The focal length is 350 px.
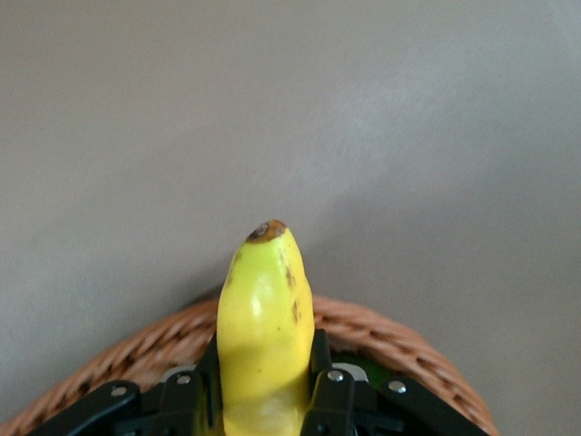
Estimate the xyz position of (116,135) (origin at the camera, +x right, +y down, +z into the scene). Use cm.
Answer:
(-11.2, -5.3, 22.3)

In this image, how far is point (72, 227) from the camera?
0.221m

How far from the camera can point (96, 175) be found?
222 millimetres

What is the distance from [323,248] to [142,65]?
167 millimetres

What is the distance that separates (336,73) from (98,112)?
15.6 cm

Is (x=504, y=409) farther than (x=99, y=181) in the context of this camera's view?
Yes

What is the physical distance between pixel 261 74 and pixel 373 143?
87 mm

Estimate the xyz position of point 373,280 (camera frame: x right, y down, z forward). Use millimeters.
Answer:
(55, 41, 238)

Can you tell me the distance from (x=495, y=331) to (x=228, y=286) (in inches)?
8.34

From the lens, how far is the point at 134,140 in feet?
0.735

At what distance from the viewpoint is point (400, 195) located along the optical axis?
0.240 metres

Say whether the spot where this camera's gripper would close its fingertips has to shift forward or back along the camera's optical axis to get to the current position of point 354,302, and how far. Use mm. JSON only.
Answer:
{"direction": "forward", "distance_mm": 73}

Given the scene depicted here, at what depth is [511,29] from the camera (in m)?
0.246

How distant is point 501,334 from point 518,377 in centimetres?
3.4

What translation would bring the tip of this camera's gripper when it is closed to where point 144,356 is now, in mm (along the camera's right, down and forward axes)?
(-62, 7, 7)

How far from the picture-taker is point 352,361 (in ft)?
0.580

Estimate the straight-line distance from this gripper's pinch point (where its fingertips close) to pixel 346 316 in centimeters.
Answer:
4.0

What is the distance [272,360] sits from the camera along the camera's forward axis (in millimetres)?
121

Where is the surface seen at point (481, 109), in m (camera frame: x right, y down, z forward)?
(0.133, -0.077, 0.244)

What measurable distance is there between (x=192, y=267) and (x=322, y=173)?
105mm

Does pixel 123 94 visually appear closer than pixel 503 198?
Yes

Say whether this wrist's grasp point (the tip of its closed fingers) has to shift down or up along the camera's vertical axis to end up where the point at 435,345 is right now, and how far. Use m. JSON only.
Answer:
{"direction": "down", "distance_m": 0.028}

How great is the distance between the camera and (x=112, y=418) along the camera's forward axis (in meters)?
0.099

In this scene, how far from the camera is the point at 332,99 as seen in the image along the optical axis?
0.772 ft
